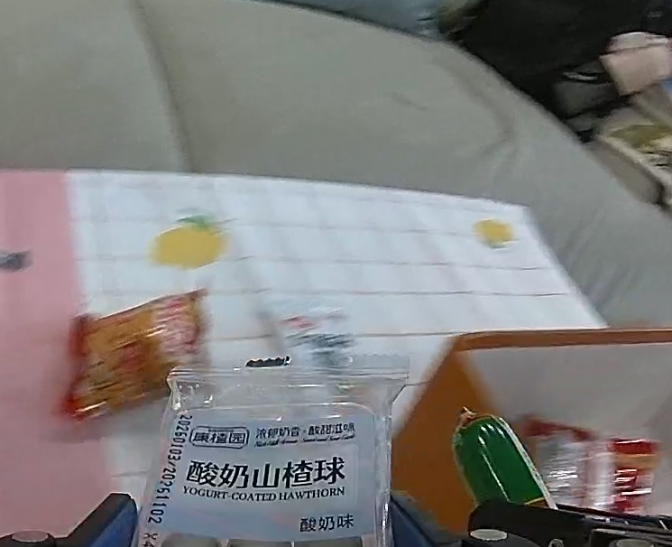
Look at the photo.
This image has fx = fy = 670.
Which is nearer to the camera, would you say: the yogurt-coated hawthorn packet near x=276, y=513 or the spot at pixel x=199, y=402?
The yogurt-coated hawthorn packet near x=276, y=513.

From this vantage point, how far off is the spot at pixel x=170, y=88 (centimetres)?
Around 74.8 cm.

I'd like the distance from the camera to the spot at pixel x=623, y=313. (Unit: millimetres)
Around 1006 mm.

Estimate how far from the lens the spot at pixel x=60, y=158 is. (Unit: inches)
Around 21.9 in.

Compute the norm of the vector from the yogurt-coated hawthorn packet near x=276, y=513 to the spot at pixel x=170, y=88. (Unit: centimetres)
Around 69.2 cm.

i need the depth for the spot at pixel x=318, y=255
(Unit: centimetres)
Around 54.9 cm.

